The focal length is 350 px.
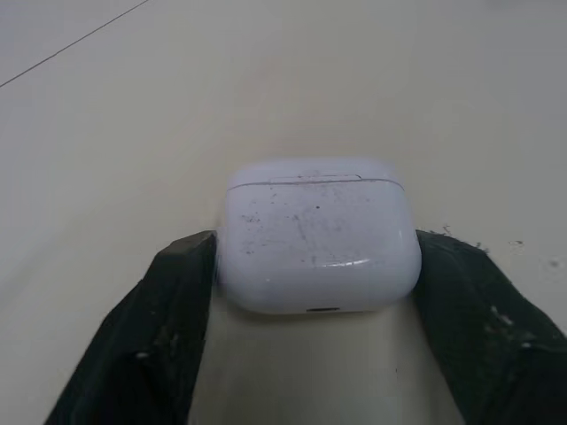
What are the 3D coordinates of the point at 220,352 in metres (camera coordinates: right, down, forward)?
(-0.016, 0.036, 0.089)

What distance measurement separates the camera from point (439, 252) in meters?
0.078

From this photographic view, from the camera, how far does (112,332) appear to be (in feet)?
0.204

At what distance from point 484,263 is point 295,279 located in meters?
0.040

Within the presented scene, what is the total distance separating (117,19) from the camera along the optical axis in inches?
7.27

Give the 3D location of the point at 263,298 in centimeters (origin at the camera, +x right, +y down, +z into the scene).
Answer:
(-0.5, 2.0, 8.1)

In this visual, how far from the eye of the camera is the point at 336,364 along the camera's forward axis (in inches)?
3.45

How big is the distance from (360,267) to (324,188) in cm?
2.2

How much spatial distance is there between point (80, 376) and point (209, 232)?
0.152ft

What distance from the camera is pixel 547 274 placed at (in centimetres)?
9.7

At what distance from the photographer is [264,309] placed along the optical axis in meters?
0.084

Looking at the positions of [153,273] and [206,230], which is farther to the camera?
[206,230]

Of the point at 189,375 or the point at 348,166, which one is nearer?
the point at 189,375

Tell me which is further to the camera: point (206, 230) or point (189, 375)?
point (206, 230)

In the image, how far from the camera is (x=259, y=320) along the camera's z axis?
0.306ft

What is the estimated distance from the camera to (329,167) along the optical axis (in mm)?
94

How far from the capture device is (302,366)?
0.087 meters

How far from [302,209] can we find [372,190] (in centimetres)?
1.9

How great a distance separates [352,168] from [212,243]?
1.64 inches

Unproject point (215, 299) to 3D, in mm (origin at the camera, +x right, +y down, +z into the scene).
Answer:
(-19, 24, 98)

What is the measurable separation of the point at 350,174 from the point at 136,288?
0.188 feet
